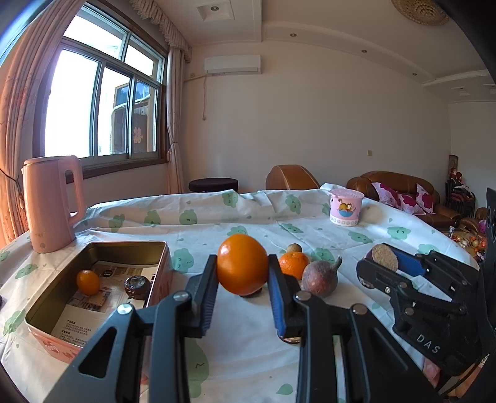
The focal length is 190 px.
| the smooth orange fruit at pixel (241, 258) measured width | 1.2 in |
